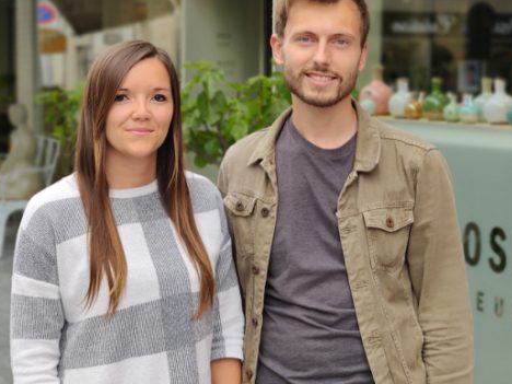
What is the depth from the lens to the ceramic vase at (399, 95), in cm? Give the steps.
Opposite edges: (407, 78), (392, 116)
Actual span parallel to the image plane ≈ 25.0 cm
Apparent span = sqrt((407 - 392)^2 + (116 - 78)^2) = 41 px
Focal length ≈ 990 px
Distance = focal length * actual span / apparent span = 990 * 25.0 / 41 = 603.7 cm
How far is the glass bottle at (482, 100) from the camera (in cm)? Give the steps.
Opposite edges: (491, 78), (480, 118)
Actual span parallel to the image plane ≈ 22.5 cm
Apparent span = sqrt((491 - 480)^2 + (118 - 78)^2) = 41 px
Distance = focal length * actual span / apparent span = 990 * 22.5 / 41 = 543.3 cm
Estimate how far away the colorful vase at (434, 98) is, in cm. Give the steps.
Opposite edges: (440, 78), (428, 119)
Actual span parallel to the image plane ≈ 24.9 cm
Apparent span = sqrt((440 - 428)^2 + (119 - 78)^2) = 43 px
Distance = focal length * actual span / apparent span = 990 * 24.9 / 43 = 573.3 cm
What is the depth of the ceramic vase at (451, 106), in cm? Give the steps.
Opposite edges: (451, 91), (450, 121)
Actual span parallel to the image plane ≈ 16.6 cm
Apparent span = sqrt((451 - 450)^2 + (121 - 91)^2) = 30 px
Distance = focal length * actual span / apparent span = 990 * 16.6 / 30 = 547.8 cm
